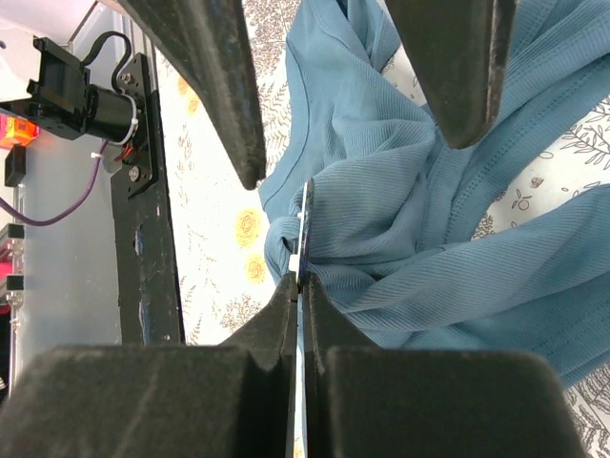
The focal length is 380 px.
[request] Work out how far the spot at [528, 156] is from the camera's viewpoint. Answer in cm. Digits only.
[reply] 20.9
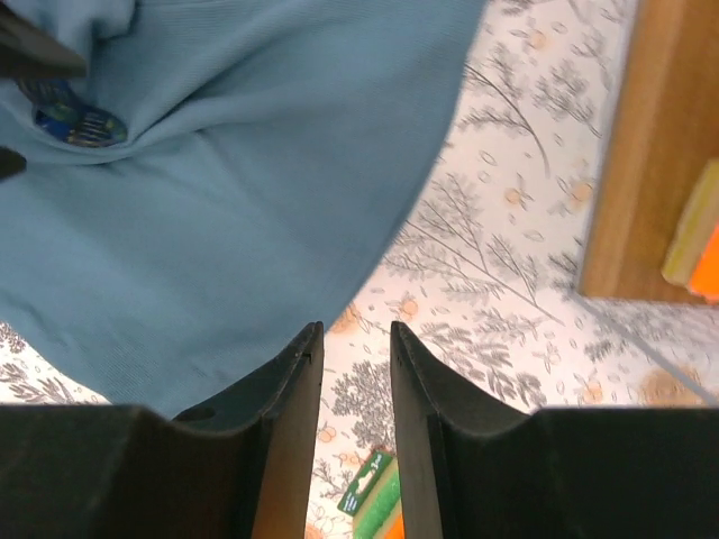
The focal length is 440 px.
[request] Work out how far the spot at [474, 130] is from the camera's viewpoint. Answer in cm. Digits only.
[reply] 26.6
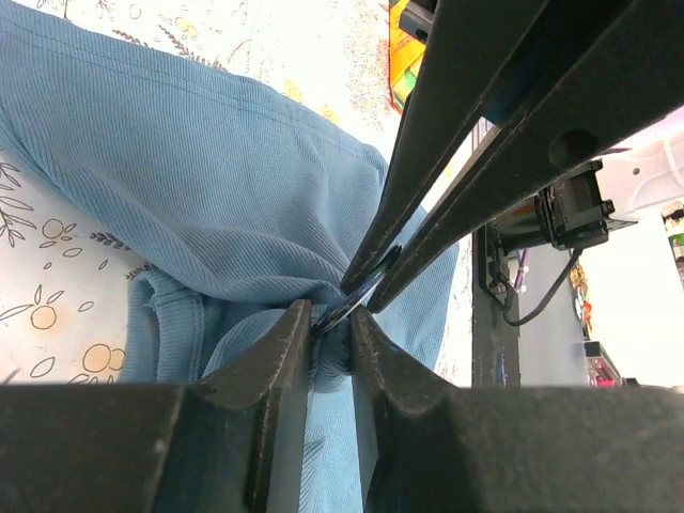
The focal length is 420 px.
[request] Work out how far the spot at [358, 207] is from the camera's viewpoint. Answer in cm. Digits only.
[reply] 31.1
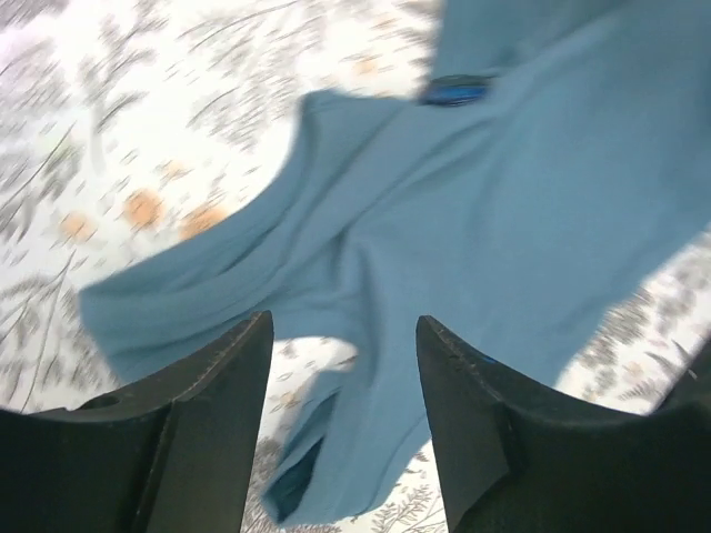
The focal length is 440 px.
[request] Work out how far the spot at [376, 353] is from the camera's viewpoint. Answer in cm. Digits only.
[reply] 26.9
